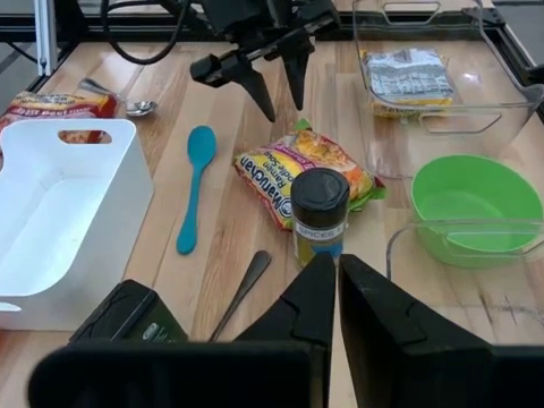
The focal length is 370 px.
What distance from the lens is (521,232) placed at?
1.064 feet

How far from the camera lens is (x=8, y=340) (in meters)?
0.327

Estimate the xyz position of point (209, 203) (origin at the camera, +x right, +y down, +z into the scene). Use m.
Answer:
(-0.069, -0.001, 0.413)

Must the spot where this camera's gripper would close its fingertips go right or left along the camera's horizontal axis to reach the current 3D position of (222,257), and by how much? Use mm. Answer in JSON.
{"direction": "left", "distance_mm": 67}

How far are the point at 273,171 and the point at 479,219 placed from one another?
21.3 centimetres

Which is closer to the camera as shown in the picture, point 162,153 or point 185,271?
point 185,271

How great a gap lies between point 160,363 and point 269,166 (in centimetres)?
35.2

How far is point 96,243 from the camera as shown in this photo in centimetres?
30.8

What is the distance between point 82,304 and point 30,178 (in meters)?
0.192

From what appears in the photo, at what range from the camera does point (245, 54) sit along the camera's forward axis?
1.390ft

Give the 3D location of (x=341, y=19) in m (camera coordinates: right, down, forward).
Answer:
(0.128, -0.337, 0.661)

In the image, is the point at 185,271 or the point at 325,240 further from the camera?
the point at 185,271

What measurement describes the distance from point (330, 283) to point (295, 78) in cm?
37.3

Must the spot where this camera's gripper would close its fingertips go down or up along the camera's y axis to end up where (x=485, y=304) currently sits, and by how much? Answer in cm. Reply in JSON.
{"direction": "down", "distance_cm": 7.0}

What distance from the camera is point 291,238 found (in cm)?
37.2

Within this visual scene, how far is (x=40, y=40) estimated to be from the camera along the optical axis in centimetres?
62.2

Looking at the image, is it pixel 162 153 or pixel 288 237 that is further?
pixel 162 153

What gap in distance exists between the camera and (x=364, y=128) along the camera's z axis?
1.561ft

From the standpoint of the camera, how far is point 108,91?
57.6cm

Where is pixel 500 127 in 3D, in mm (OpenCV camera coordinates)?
(240, -81, 364)

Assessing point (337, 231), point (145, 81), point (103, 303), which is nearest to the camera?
point (103, 303)

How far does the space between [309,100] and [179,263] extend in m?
0.300

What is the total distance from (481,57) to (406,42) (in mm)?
127

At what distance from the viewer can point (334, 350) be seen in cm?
29.6

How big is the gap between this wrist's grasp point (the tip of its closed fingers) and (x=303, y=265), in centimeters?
22.9

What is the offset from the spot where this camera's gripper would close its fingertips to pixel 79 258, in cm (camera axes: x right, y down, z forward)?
(-16.3, 2.2, 17.8)

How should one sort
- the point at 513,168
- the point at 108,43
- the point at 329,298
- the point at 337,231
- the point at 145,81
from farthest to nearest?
1. the point at 108,43
2. the point at 145,81
3. the point at 513,168
4. the point at 337,231
5. the point at 329,298
